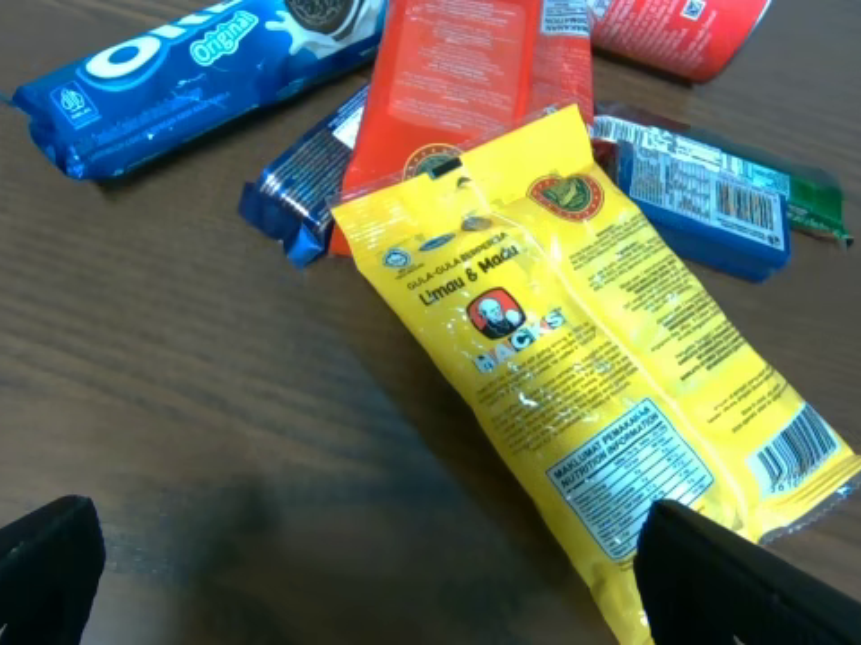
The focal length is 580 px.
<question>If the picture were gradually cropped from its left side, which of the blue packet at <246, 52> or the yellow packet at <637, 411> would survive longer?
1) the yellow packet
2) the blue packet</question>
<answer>1) the yellow packet</answer>
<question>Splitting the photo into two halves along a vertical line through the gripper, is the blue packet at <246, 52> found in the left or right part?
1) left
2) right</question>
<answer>1) left</answer>
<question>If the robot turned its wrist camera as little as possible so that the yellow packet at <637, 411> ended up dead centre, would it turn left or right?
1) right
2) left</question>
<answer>1) right</answer>
